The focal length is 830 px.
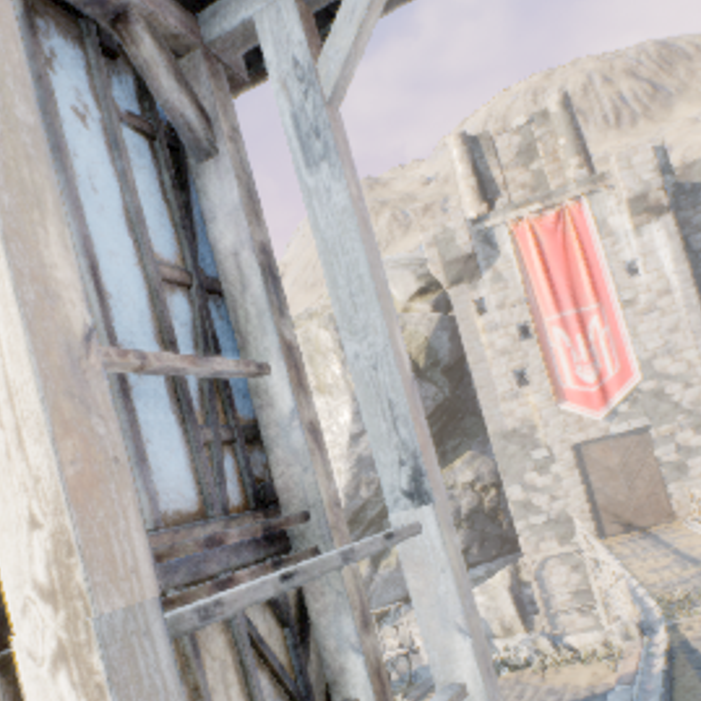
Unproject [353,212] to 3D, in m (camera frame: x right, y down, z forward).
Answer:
(-0.01, -0.69, 4.57)

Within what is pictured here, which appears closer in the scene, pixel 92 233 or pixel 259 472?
pixel 92 233

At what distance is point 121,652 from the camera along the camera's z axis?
177 centimetres

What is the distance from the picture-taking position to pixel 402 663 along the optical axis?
59.5 ft

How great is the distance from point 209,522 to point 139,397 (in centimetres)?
71

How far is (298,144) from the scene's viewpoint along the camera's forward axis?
15.5ft

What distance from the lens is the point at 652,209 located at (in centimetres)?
3563

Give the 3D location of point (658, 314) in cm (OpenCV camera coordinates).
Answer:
(1202, -116, 3524)

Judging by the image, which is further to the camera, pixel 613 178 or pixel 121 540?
pixel 613 178

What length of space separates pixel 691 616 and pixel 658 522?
18272 millimetres

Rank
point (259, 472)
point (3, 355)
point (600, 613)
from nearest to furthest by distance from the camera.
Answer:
point (3, 355)
point (259, 472)
point (600, 613)

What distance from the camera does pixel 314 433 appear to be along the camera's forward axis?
15.4ft

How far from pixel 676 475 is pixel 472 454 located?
8109 mm

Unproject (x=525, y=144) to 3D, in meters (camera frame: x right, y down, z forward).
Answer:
(8.00, -9.38, 42.56)

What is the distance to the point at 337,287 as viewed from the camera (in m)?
4.57

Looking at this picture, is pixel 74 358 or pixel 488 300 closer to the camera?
pixel 74 358

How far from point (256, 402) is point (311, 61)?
1841 mm

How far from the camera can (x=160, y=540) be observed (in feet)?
11.7

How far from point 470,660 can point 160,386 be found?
2.09 metres

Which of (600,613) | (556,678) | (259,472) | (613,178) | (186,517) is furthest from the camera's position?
(613,178)

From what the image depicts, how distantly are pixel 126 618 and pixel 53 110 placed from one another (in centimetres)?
291

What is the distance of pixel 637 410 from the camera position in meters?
34.9

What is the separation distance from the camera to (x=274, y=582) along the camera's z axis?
2710mm
